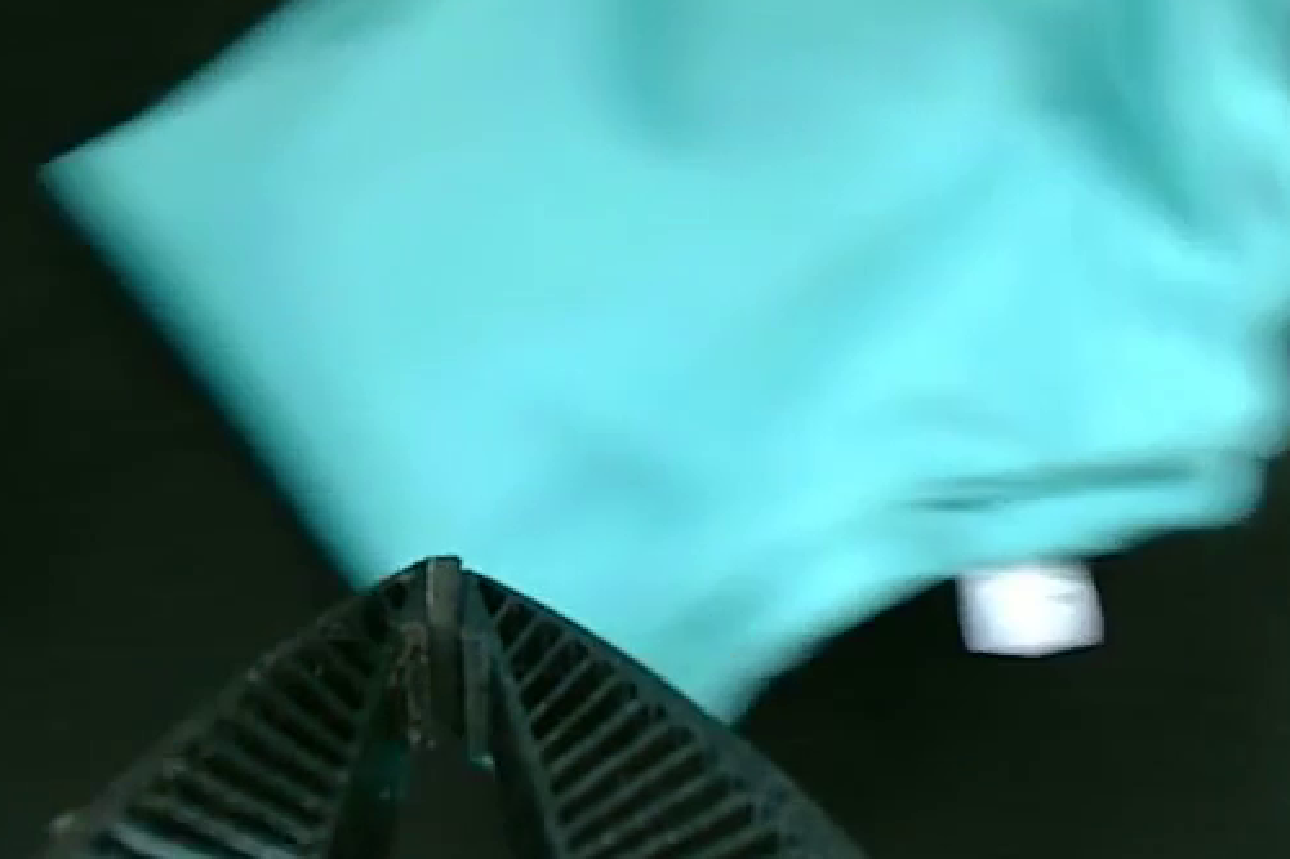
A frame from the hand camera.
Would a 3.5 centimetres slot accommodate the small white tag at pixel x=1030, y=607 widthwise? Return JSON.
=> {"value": true}
